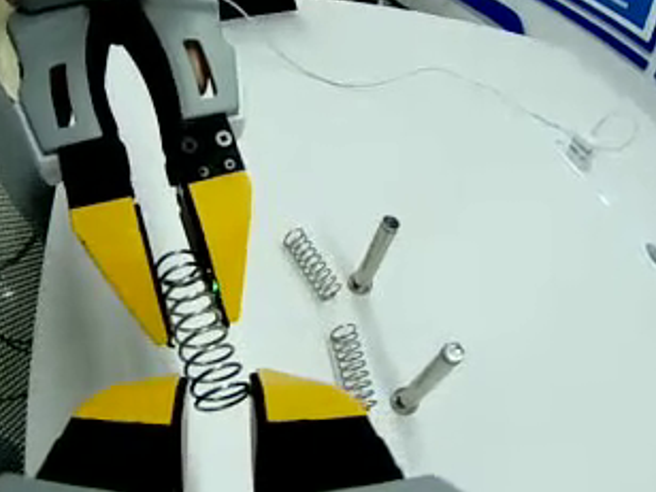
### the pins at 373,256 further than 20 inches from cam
No.

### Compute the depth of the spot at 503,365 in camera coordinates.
28.3 centimeters.

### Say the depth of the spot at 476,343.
29.0 centimeters.

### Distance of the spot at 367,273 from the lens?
28.5 centimeters.

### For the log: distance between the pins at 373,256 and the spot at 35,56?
21.2 centimeters.

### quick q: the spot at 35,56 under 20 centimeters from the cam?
Yes.

